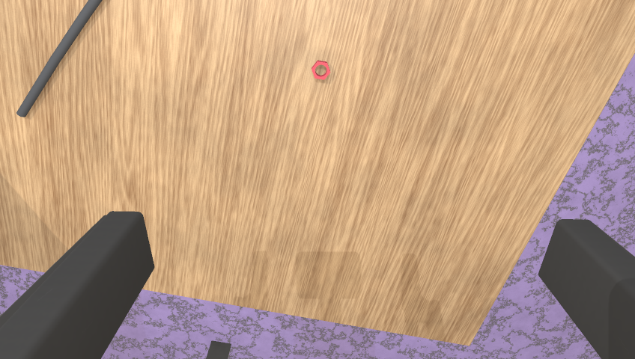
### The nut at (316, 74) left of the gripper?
Yes

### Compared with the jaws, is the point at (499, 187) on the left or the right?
My answer: right.

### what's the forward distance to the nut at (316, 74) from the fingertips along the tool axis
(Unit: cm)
Around 21.9 centimetres forward.

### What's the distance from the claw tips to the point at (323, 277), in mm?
301 millimetres in a straight line.

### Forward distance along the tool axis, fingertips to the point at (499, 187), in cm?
That'd be 22.5 centimetres.

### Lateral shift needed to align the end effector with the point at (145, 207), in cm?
It's 16.8 centimetres to the left.

